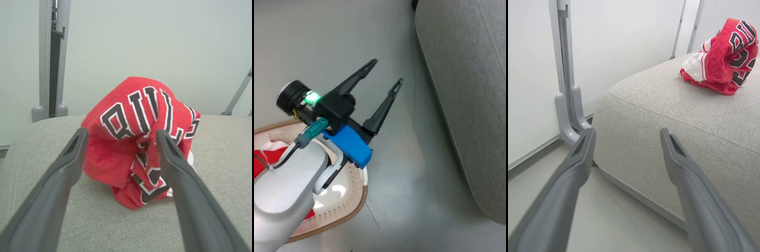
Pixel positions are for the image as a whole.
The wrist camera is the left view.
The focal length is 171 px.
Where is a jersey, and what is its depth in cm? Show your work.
Pixel: (139, 139)
Edges: (104, 183), (175, 96)
Size in the image = √((175 - 104)² + (183 - 96)²) = 112 px
Real size ≈ 11.8 cm
Distance = focal length × real size / size in the image = 171 × 11.8 / 112 = 18.0 cm
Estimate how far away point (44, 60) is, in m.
0.53
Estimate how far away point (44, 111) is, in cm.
62.4
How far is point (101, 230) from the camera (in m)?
0.18
